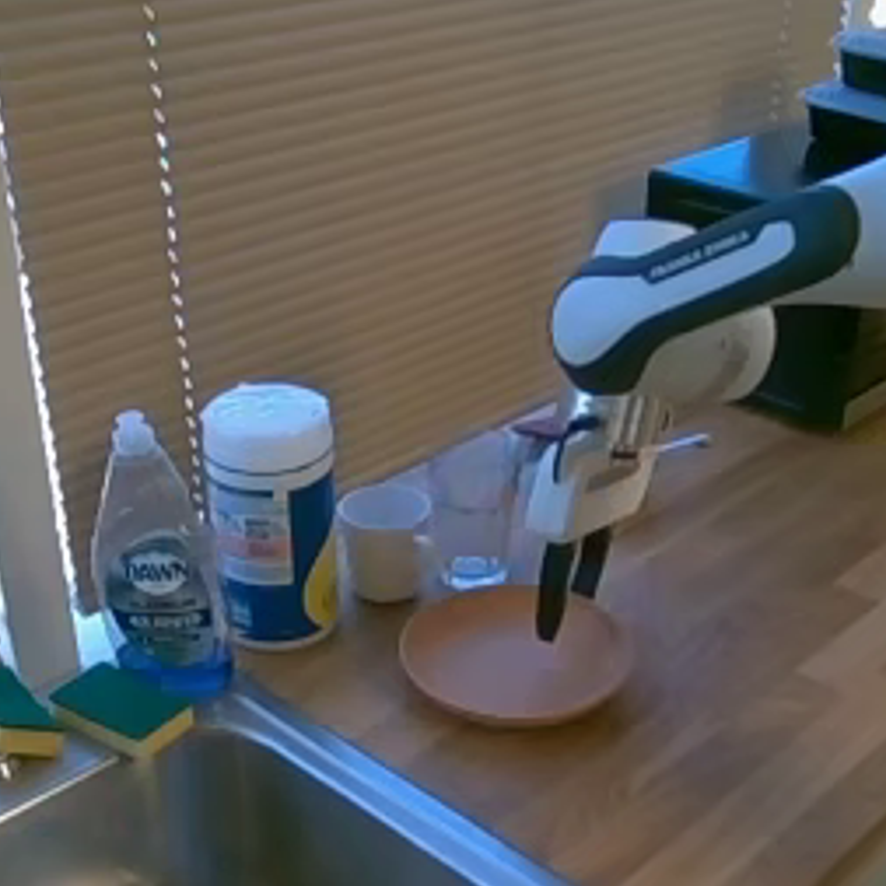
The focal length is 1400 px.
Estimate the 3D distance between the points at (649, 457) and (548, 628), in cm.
18.6
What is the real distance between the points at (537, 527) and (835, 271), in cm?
32.1
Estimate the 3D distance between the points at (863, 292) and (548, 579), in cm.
37.1
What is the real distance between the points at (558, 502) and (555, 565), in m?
0.075
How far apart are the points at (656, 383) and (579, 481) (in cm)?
11.4
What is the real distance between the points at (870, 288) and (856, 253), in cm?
2.8
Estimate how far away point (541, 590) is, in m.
1.161
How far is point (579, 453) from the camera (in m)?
1.086
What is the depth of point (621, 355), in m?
0.976
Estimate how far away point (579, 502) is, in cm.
110.6
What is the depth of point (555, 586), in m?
1.153
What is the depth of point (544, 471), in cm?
109.3
